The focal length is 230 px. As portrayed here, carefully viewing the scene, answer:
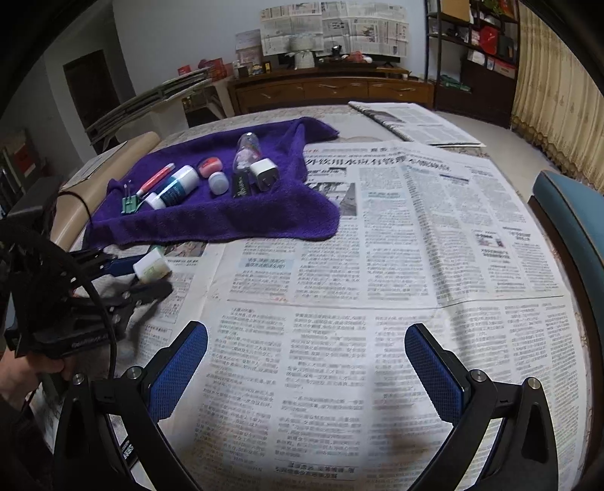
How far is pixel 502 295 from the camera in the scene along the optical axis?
14.6 centimetres

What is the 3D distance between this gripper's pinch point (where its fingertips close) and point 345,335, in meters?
0.040

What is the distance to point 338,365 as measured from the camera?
0.463 ft

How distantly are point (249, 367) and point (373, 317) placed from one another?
9.5 cm

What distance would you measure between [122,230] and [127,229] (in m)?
0.011

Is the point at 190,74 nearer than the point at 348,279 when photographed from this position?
No

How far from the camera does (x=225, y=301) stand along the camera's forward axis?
0.181 metres

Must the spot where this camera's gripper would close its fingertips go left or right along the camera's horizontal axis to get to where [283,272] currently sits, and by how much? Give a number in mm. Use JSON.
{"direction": "left", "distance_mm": 20}

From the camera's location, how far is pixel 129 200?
0.281m

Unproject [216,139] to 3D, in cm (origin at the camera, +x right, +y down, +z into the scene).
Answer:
(-15.6, -20.5, 34.3)

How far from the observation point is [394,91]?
5.052 feet

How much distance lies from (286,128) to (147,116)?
4.542 feet

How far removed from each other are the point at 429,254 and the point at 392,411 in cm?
13.2

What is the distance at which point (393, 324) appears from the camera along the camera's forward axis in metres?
0.153

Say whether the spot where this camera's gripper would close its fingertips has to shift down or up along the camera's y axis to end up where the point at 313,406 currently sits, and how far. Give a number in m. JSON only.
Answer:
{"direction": "down", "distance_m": 0.057}

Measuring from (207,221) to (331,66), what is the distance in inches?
79.39

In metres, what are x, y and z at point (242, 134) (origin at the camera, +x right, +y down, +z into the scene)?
(-0.100, -0.194, 0.320)

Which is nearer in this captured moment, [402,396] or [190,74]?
[402,396]

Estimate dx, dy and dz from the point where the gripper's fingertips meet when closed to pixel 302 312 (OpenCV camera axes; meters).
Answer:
(-0.004, 0.003, 0.039)

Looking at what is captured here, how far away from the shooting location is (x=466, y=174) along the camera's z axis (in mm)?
260

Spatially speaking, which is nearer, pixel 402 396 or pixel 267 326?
pixel 402 396

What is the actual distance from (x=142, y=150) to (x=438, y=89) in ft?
7.574

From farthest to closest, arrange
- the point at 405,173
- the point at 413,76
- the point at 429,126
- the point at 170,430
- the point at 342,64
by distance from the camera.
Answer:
the point at 413,76, the point at 342,64, the point at 429,126, the point at 405,173, the point at 170,430

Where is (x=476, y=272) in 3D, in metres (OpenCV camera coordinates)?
(0.149, 0.012, 0.164)

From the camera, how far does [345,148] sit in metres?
0.318

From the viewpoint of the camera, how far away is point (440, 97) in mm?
1515

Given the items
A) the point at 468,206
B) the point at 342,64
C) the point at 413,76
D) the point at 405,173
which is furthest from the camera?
the point at 413,76
